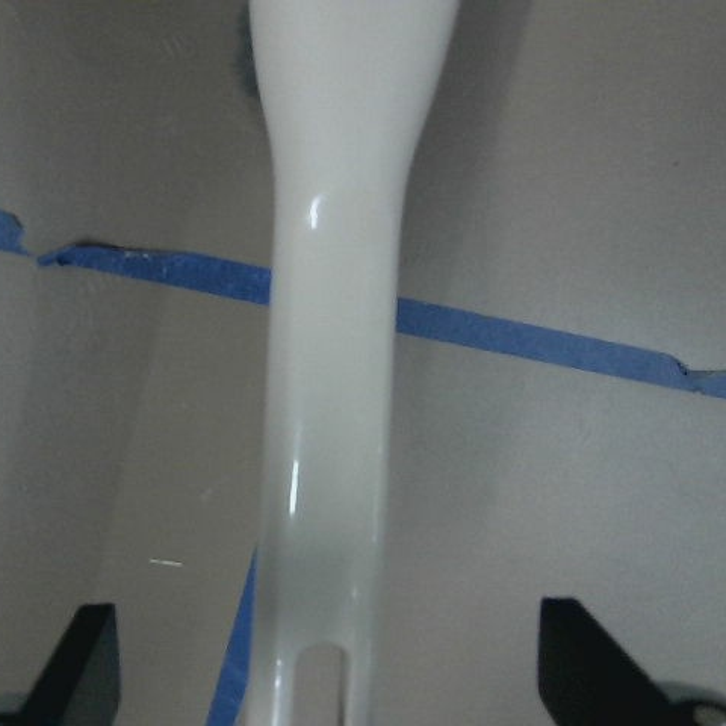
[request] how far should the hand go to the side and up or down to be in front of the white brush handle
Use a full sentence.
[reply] You point straight at the white brush handle after moving 0.3 centimetres to the right and 11.8 centimetres up.
